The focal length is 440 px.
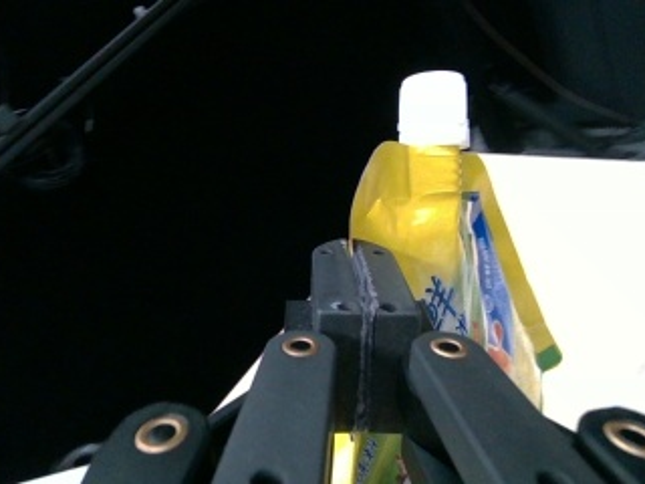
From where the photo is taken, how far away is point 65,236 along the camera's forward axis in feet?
2.898

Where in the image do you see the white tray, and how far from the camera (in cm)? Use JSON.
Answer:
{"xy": [623, 263], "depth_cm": 36.1}

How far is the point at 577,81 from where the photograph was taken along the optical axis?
1.314 m

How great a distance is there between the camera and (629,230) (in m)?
0.379

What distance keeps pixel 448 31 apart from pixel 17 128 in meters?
1.113

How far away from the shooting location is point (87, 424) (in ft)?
3.241

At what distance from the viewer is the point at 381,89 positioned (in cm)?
122.9

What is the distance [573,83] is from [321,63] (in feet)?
2.562

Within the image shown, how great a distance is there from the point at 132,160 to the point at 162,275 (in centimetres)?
27.2

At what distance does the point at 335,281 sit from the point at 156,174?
948 mm

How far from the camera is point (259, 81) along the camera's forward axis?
102.6cm

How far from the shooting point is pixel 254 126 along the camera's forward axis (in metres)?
1.048

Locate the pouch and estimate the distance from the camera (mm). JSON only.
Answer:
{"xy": [426, 232], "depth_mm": 129}

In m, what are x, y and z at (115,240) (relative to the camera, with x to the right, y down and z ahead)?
(-0.454, -0.002, 0.939)

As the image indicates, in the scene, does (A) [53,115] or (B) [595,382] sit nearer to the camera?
(B) [595,382]

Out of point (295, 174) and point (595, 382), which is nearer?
point (595, 382)

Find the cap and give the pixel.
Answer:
(432, 109)

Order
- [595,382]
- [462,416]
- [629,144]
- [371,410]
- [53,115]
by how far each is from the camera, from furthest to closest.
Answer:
[629,144], [53,115], [595,382], [371,410], [462,416]

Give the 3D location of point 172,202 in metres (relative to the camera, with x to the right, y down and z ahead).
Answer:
(-0.344, -0.090, 0.986)

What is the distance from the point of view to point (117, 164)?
90.5 cm
